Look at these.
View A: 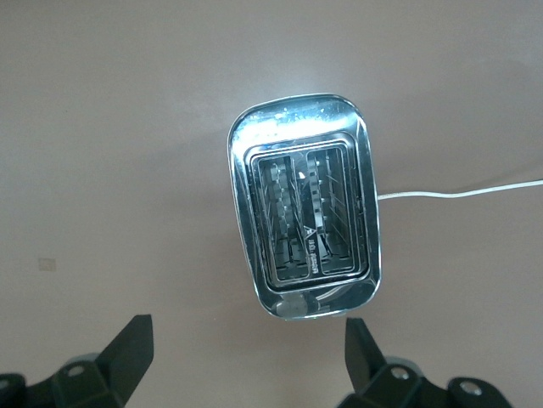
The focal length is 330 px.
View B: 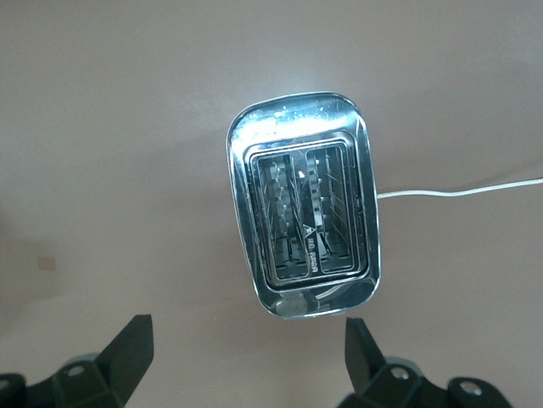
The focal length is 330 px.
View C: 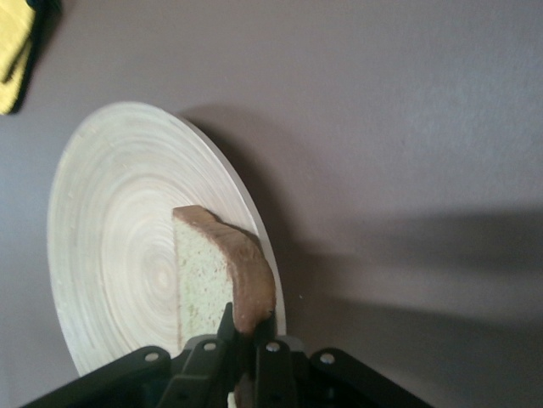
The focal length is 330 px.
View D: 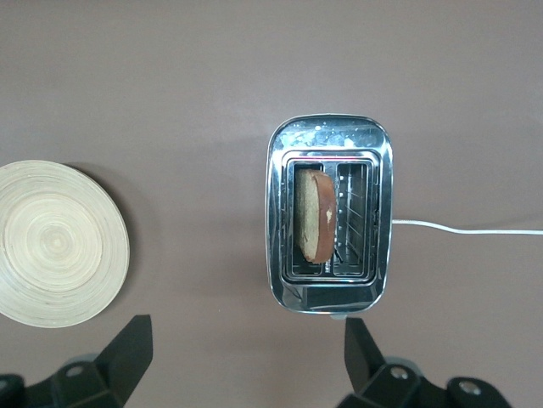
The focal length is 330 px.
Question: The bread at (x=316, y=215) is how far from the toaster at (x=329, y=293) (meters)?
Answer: 0.115 m

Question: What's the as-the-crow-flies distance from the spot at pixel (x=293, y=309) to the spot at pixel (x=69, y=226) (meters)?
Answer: 0.450 m

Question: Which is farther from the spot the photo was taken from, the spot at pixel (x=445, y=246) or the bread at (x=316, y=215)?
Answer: the spot at pixel (x=445, y=246)

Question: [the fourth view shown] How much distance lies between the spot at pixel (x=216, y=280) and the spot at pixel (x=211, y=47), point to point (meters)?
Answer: 0.411 m

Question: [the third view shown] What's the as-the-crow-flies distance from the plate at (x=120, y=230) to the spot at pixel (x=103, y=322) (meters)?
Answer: 0.106 m

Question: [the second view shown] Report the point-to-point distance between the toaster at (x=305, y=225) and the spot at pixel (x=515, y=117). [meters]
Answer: 0.406 m

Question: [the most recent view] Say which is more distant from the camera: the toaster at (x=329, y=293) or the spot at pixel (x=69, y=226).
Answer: the spot at pixel (x=69, y=226)

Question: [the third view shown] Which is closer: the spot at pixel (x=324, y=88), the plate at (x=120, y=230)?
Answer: the spot at pixel (x=324, y=88)

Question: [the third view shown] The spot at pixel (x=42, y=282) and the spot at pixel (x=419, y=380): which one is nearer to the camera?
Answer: the spot at pixel (x=419, y=380)

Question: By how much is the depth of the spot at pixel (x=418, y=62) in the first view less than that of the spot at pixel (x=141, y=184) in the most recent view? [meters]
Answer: 0.091 m

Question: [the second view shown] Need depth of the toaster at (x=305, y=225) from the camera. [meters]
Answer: 0.387 m

